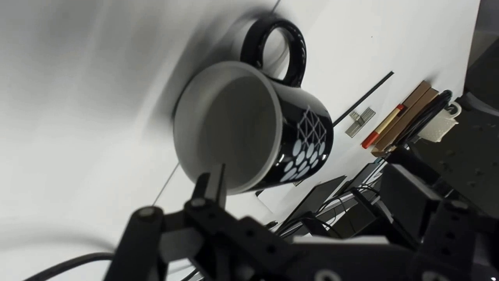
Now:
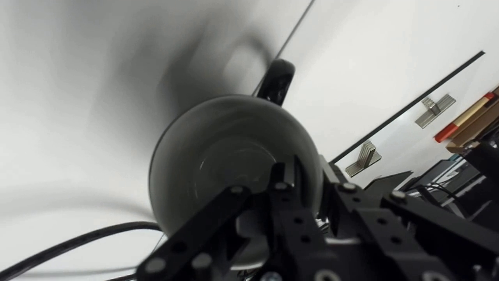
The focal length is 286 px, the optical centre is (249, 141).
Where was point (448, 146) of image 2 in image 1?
[372, 151]
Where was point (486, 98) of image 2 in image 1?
[398, 109]
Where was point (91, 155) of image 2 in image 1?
[49, 187]
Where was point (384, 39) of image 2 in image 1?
[318, 65]
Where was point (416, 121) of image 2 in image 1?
[346, 131]
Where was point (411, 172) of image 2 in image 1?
[345, 176]
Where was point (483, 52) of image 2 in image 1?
[392, 72]
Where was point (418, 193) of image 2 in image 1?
[351, 195]
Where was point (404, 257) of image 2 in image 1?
on the gripper
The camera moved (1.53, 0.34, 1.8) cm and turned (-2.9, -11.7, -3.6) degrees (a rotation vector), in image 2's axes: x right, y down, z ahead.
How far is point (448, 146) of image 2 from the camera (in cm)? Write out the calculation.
In image 1: (372, 151)
Lens distortion: small
Without the rotation = (372, 151) rotated by (2.9, 11.7, 3.6) degrees = (448, 147)
Disparity in y = 147 - 146 = 1 px, too small to triangulate
Depth ≈ 68.7 cm
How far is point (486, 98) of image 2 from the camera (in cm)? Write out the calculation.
In image 1: (398, 109)
Lens distortion: small
Without the rotation = (398, 109) rotated by (2.9, 11.7, 3.6) degrees = (486, 101)
Disparity in y = 101 - 98 = 3 px, too small to triangulate
Depth ≈ 60.4 cm
